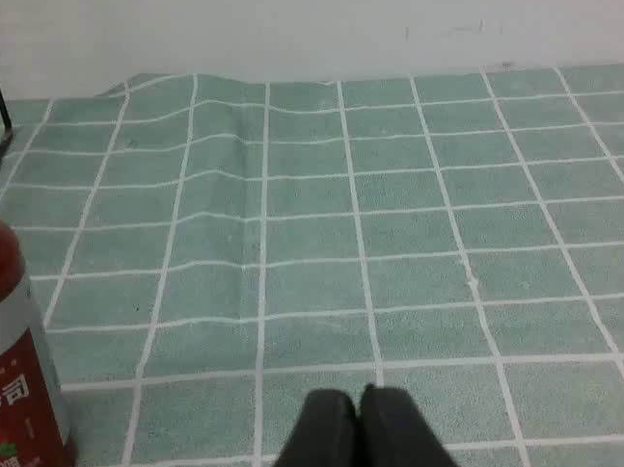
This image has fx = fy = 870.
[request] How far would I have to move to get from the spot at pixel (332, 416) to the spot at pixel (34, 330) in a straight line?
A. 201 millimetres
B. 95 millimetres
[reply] A
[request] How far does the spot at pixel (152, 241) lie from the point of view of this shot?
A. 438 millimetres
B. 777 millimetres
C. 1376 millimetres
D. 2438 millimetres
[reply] A
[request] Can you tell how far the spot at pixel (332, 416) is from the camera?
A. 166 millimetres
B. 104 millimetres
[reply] B
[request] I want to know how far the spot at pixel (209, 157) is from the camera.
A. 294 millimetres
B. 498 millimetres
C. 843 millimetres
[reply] B
